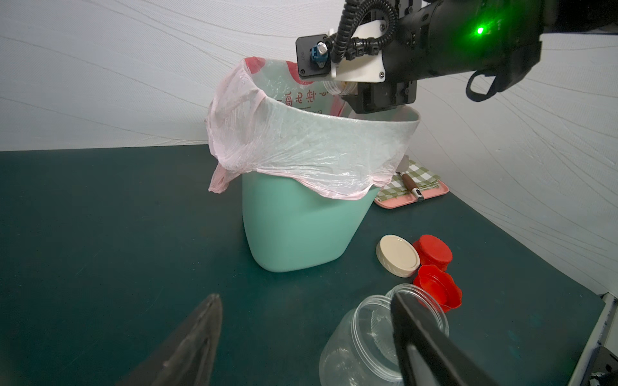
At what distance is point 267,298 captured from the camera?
12.53 inches

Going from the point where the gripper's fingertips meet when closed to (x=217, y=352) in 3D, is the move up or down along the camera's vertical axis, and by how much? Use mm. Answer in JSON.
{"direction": "down", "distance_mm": 136}

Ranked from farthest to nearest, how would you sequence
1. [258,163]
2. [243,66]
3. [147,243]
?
[147,243] > [243,66] > [258,163]

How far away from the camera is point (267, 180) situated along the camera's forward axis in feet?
0.783

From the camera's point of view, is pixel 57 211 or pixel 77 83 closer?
pixel 57 211

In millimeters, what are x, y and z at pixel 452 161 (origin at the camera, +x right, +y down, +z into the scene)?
(488, -75, 716)

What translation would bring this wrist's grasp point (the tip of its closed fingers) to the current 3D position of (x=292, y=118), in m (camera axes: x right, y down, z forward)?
(-0.012, -0.106, 0.095)

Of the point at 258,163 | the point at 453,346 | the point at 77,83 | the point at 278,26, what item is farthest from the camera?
the point at 278,26

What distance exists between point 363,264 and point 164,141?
1.777ft

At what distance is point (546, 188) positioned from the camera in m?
0.547

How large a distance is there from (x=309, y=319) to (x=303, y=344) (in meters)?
0.031

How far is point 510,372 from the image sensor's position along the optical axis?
31.0 cm

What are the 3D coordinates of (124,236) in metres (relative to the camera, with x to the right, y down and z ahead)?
(-0.287, 0.075, 0.344)

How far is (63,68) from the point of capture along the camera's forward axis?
0.387 metres

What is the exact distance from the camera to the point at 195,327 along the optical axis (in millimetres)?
74

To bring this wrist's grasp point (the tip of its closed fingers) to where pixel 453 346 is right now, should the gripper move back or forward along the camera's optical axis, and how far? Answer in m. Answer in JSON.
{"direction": "back", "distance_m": 0.030}

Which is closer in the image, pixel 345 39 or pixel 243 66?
pixel 345 39

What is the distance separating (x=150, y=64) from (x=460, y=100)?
835 millimetres

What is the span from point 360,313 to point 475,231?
1.694ft

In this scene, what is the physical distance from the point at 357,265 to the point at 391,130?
0.258 m

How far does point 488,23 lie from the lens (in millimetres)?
135

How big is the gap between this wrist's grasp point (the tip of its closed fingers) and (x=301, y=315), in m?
0.248

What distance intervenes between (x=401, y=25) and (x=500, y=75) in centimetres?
8.7

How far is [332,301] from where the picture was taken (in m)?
0.336

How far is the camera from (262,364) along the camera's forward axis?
0.258 metres

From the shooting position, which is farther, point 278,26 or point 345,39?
point 278,26

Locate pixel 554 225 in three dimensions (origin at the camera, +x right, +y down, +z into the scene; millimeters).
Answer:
(628, 94, 544)
